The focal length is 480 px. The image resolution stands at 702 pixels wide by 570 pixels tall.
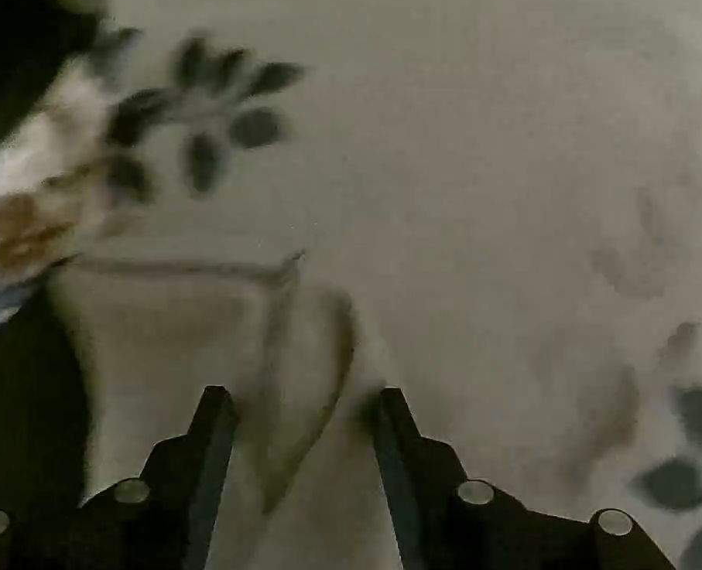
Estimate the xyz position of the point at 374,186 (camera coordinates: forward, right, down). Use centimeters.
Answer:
(12.4, 0.6, -2.6)

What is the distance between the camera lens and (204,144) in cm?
13.4

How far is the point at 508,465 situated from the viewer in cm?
11.5

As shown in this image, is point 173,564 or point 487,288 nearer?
point 173,564

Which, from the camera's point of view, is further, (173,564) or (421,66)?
(421,66)

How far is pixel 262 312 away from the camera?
0.129 metres

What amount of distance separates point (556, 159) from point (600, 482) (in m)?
0.087

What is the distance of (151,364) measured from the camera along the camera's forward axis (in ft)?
0.443

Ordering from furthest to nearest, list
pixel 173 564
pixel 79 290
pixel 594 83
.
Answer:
pixel 79 290
pixel 594 83
pixel 173 564

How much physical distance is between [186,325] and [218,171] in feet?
0.152

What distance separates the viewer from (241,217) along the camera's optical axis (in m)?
0.132

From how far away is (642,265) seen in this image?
10.9cm

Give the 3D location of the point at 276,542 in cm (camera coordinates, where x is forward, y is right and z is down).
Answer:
(12.2, -2.0, 7.4)

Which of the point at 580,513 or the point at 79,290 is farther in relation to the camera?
the point at 79,290

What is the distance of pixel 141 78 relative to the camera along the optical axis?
0.454 ft

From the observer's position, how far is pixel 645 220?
0.109m

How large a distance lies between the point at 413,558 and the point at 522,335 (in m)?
0.063

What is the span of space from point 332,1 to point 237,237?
0.253 feet

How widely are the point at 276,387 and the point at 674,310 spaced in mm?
111

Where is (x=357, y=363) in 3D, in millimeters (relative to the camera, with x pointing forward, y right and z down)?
(124, 2, 21)

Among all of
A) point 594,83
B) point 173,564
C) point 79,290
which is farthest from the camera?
point 79,290

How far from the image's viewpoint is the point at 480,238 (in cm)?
11.8

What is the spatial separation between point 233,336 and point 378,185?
5.8cm
